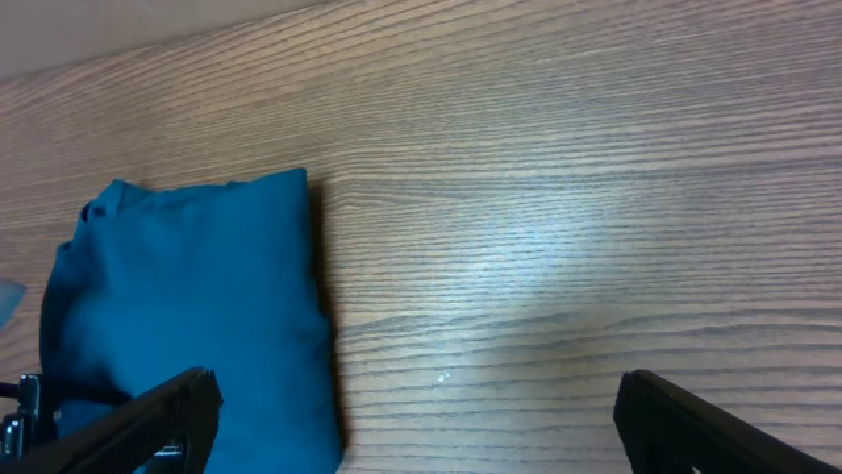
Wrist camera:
Operator: Tell me which way, left or right, the TCP should go for the blue fabric at (182,285). Tell me briefly.
Robot: Left, that's it.
Operator: gripper pushed 40 cm where it points... still short of the blue fabric at (182,285)?
Robot: No
